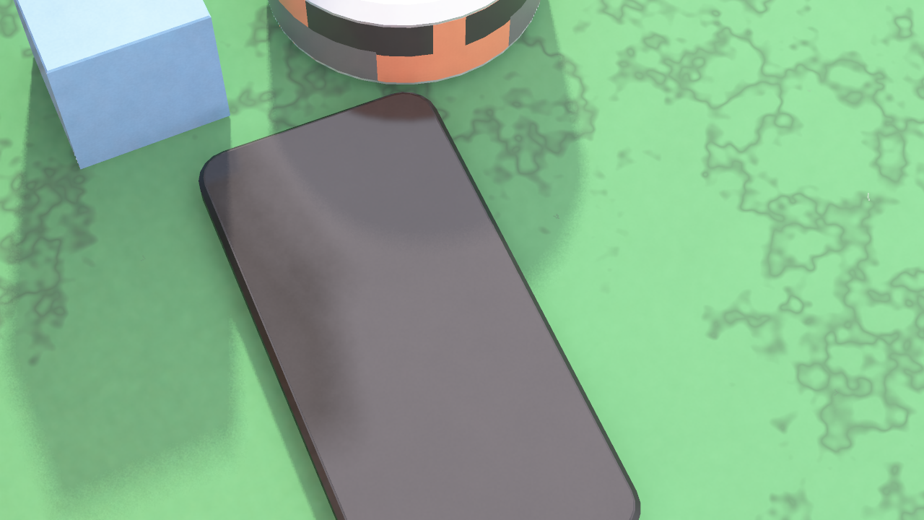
Input: Taking 200 mm as the threshold, is the block @ column 125, row 70 beyond it from the camera?
Output: Yes
Input: Give me the depth of pixel column 833, row 147.
Output: 448 mm from the camera.
Input: Tell me the distance from the viewpoint to pixel column 380, row 166.
Output: The camera is 433 mm from pixel column 380, row 166.
